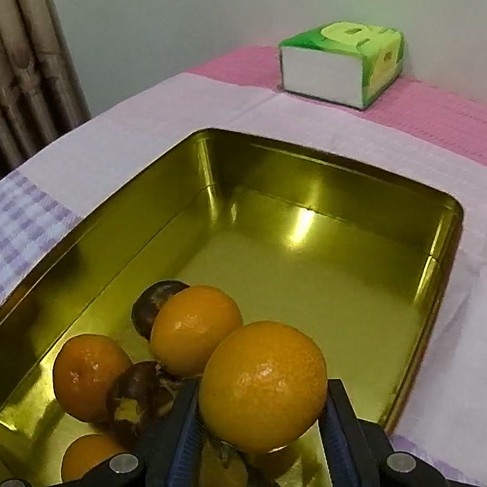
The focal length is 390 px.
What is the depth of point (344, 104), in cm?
34.9
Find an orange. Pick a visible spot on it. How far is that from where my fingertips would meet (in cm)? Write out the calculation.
Where the fingertips would meet: pixel (263, 398), depth ≈ 12.9 cm
Orange: pixel (261, 396), depth ≈ 9.7 cm
Forward = object depth - fingertip depth = 9.7 - 12.9 = -3.2 cm
Right of the fingertips ≈ -0.1 cm
Down from the fingertips ≈ -1.0 cm
Distance = √(forward² + right² + down²) = √((-3.2)² + (-0.1)² + (-1.0)²) = 3.4 cm
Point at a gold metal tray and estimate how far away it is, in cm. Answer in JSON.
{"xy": [341, 249], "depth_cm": 22.6}
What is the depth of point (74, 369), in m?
0.15
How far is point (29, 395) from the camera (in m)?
0.18
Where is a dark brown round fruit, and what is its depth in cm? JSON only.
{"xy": [139, 396], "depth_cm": 14.3}
